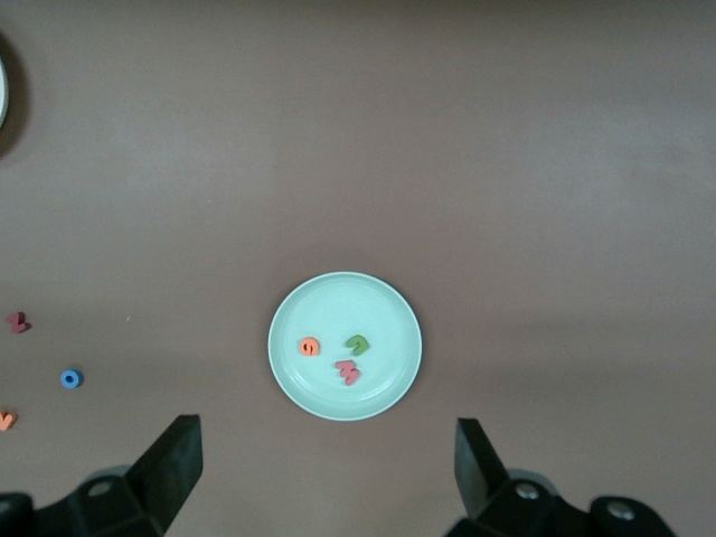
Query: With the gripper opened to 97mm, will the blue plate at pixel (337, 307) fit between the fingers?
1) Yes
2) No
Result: 2
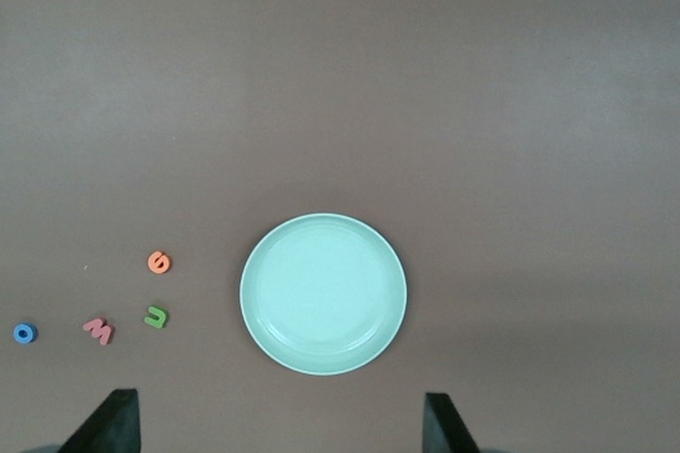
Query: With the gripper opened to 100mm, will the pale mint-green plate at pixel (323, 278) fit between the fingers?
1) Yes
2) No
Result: 2
